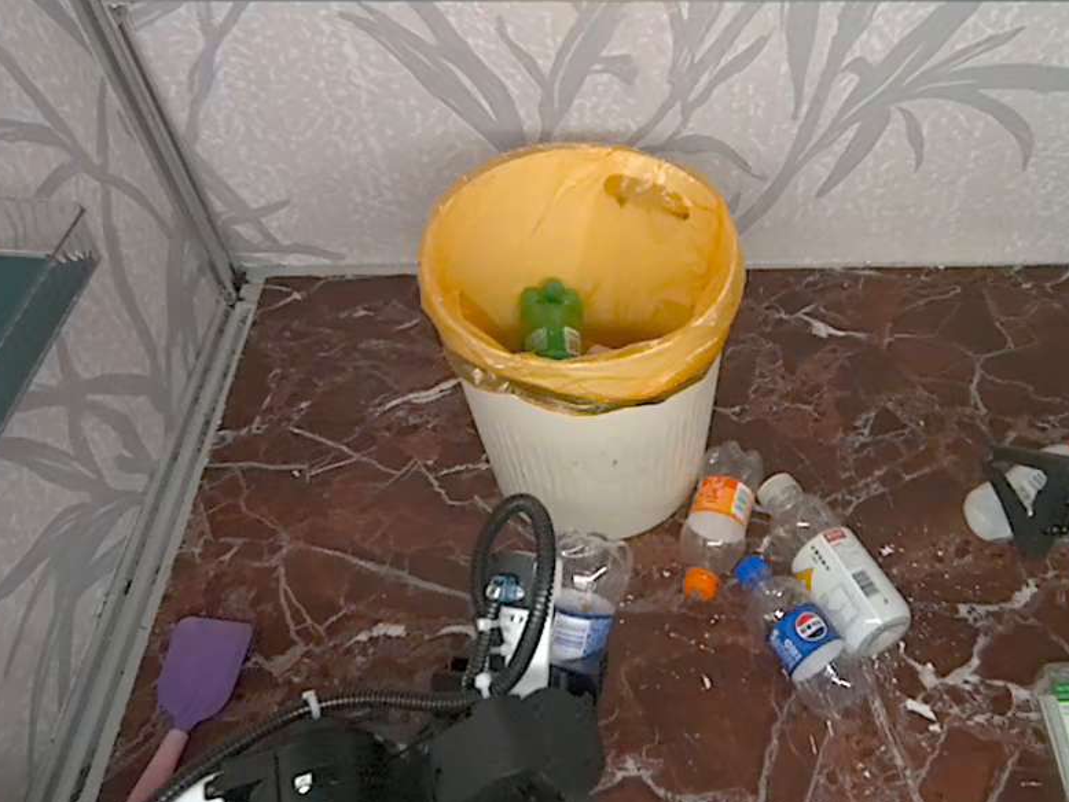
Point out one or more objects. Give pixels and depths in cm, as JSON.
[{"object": "orange cap small bottle", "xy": [712, 536], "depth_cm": 98.4}]
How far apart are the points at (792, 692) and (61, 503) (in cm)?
70.4
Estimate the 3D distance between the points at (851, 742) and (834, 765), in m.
0.03
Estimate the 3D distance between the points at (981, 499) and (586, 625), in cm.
47.1
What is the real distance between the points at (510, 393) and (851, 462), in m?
0.42
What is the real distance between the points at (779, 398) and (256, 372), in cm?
58.9
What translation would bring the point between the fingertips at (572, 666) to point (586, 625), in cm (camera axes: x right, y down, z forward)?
1.3, -4.1, -4.6
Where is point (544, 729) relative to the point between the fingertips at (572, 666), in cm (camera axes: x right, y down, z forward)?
0.6, -3.2, -21.1
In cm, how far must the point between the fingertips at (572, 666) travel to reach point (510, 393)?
21.8
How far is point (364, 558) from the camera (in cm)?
98.9
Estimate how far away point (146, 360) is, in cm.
110.9
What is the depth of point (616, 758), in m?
0.87
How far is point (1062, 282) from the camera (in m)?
1.23
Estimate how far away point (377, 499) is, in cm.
103.5
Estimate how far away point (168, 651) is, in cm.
91.1
